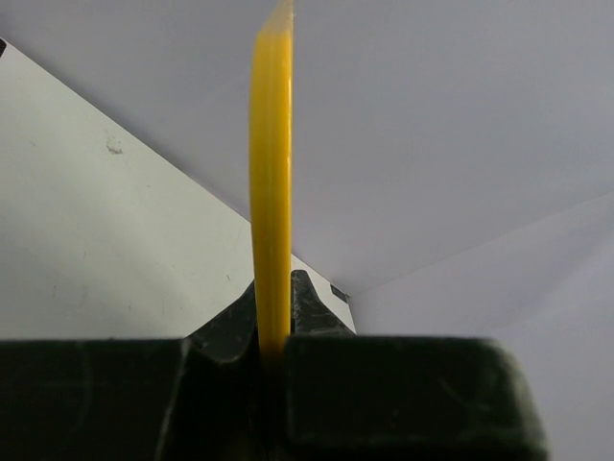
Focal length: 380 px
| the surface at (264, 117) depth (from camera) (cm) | 6.2 |
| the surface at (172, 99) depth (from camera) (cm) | 55.5 |
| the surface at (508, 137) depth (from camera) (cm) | 73.4 |
